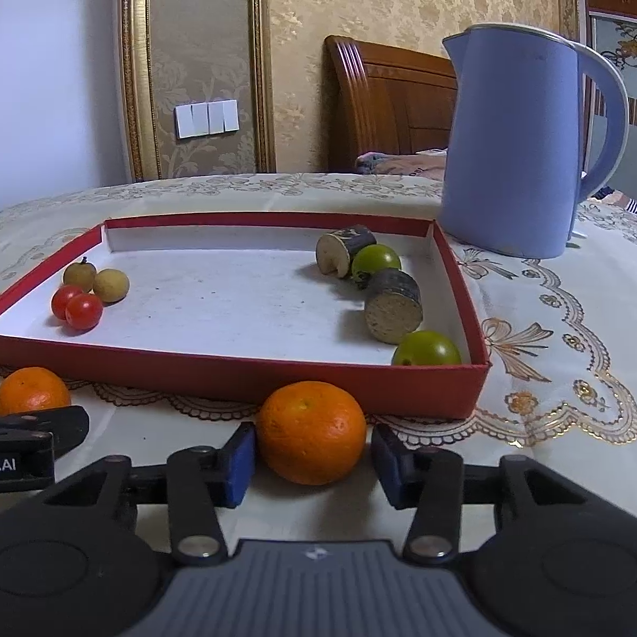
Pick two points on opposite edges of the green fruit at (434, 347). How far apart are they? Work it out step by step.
Real size ≈ 2.8 cm
Endpoints: (396, 347), (457, 347)
Size in pixels = 457 - 396 = 61 px
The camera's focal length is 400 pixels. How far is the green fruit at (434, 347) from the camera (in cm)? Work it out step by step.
Depth = focal length · real size / size in pixels = 400 · 2.8 / 61 = 18.4 cm
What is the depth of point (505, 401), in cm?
18.6
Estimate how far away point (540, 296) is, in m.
0.272
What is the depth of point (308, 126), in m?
1.118
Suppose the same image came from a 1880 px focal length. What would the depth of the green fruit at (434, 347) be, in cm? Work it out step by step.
Depth = focal length · real size / size in pixels = 1880 · 2.8 / 61 = 86.3 cm
